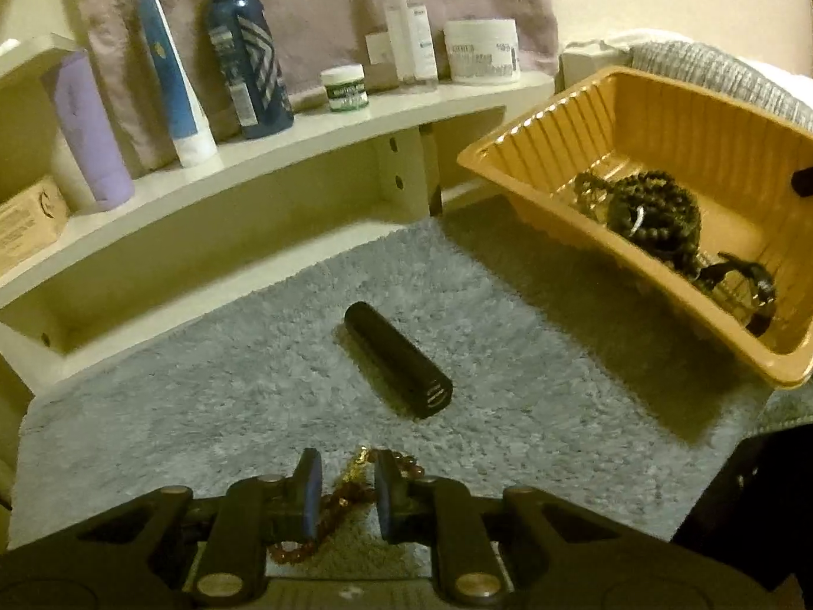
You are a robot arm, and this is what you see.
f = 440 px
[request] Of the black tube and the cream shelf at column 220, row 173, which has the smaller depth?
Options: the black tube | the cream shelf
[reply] the black tube
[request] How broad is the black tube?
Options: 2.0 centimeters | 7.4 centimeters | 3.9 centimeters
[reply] 2.0 centimeters
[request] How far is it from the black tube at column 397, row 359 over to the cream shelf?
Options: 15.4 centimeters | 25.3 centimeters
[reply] 15.4 centimeters
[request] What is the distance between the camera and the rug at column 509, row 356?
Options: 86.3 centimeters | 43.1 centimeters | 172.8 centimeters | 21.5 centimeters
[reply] 21.5 centimeters
